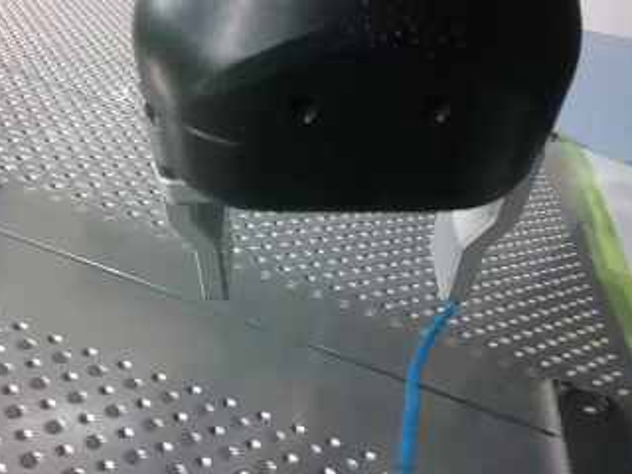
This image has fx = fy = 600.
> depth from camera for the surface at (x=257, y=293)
0.405m
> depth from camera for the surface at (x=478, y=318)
0.462m
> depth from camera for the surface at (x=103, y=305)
0.350m
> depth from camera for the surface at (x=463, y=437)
0.352m
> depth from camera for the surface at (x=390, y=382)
0.372m
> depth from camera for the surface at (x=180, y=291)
0.381m
